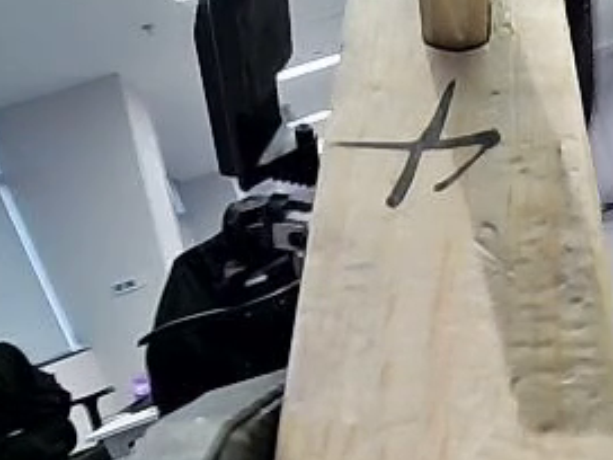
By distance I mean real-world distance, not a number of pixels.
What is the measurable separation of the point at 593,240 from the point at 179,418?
5.7 cm

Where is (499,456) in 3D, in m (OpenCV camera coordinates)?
(0.021, 0.025, 0.071)

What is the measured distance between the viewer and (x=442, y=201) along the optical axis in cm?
9.6

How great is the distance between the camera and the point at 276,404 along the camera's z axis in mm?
84

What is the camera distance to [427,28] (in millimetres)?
115

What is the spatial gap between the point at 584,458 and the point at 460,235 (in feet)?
0.114

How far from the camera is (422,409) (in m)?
0.077

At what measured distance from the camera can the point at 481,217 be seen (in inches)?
3.65

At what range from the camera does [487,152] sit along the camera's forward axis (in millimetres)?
100

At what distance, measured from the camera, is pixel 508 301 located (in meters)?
0.083

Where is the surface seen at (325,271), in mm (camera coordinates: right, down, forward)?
(3, 6, 93)

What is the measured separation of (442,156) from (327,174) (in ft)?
0.056

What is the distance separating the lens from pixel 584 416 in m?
0.071

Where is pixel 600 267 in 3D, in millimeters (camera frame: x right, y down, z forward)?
(38, 4, 84)

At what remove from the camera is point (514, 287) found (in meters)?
0.084
